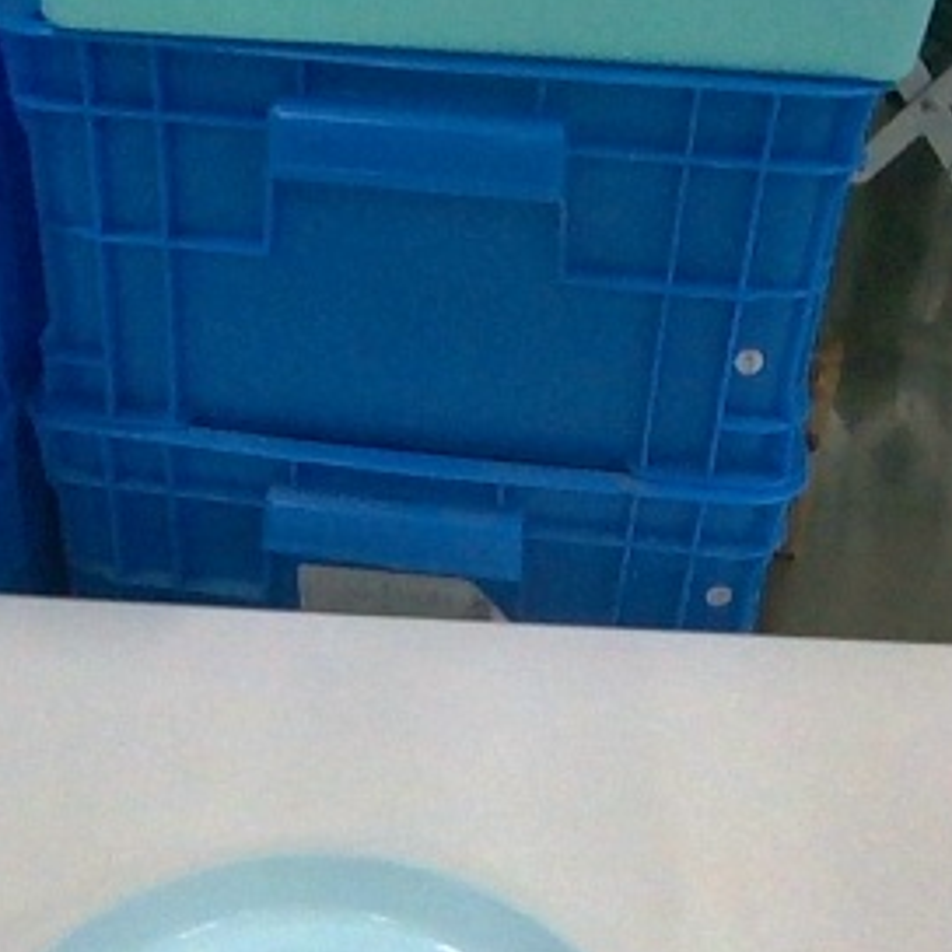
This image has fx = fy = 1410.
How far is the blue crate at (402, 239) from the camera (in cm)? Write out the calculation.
Physical size ≈ 29.4 cm
Edge pixels: (39, 194), (823, 292)
Size in the image = √((823 - 39)² + (292 - 194)²) = 790 px
Depth = focal length × physical size / size in the image = 1410 × 29.4 / 790 = 52.5 cm
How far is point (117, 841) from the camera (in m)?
0.442
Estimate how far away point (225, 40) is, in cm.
48.3
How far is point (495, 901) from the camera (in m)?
0.405
